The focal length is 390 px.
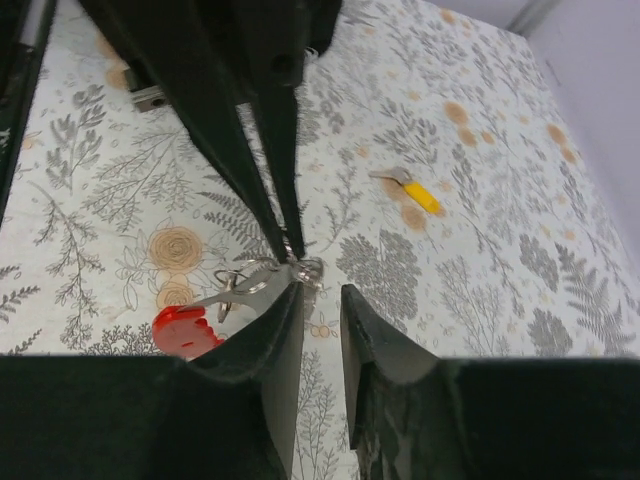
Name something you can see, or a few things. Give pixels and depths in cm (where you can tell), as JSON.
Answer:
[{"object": "ring", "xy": [308, 268]}, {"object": "red fob", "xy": [186, 330], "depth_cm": 20.2}]

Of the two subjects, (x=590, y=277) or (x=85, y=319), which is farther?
(x=590, y=277)

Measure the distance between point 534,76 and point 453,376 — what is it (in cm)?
77.8

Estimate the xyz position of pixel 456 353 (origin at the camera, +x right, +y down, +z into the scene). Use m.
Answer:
(0.123, 0.101, 0.360)

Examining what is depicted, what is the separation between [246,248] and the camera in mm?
326

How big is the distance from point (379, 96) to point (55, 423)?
0.496 metres

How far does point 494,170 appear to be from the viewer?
0.502 meters

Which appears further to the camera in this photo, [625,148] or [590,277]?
[625,148]

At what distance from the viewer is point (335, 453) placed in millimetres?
283

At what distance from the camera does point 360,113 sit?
451 mm

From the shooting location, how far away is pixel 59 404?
3.2 centimetres

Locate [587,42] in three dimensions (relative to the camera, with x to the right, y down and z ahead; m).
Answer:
(0.432, -0.330, 0.633)

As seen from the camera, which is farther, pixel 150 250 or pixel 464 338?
pixel 464 338

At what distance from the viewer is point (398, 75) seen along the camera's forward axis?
1.678ft

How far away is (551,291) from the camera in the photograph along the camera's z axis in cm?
44.5

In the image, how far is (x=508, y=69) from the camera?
2.086 feet

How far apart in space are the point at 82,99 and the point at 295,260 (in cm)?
27.8

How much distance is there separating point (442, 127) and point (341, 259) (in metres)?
0.256
